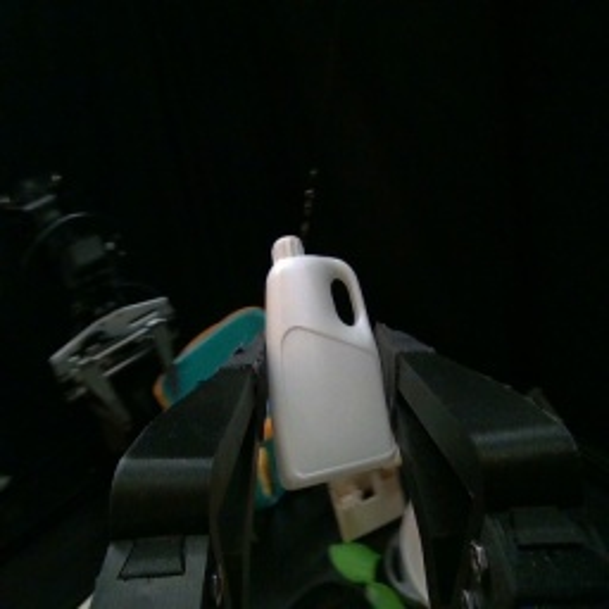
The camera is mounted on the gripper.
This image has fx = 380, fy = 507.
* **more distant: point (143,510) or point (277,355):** point (277,355)
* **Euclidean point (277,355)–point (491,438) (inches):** 2.6
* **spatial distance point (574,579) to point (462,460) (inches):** 0.9
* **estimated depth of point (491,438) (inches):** 2.9
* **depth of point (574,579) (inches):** 2.5
